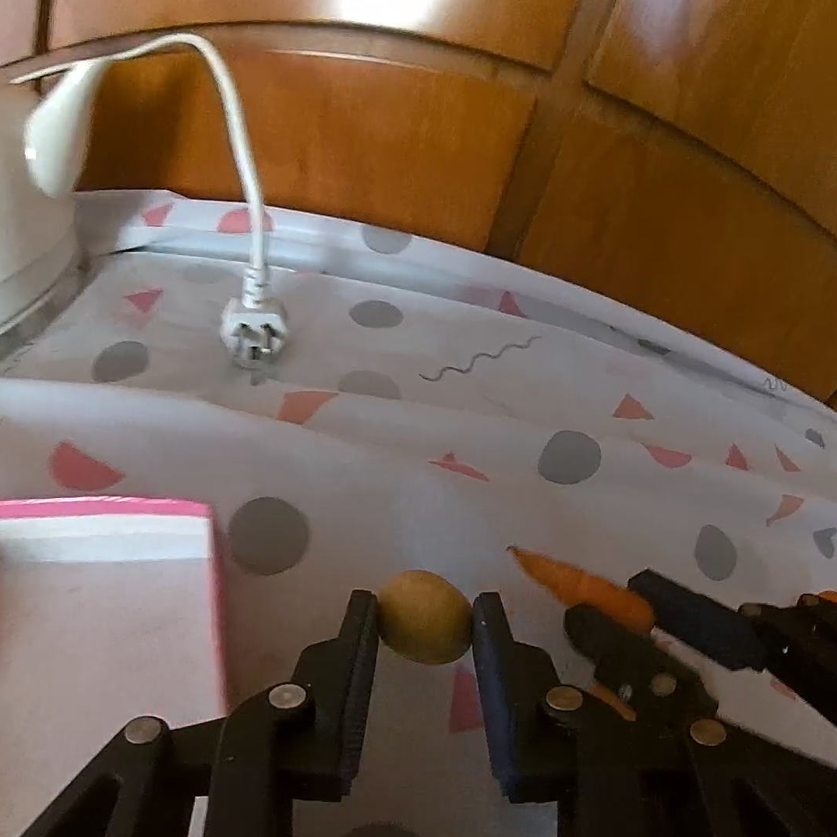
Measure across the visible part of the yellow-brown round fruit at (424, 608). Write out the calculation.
True size ≈ 2.5 cm
Opposite edges: (422, 571), (428, 665)
Size in the image = √((428 − 422)² + (665 − 571)²) = 94 px
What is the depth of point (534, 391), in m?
0.25
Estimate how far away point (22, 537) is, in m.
0.12
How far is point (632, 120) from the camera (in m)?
0.22
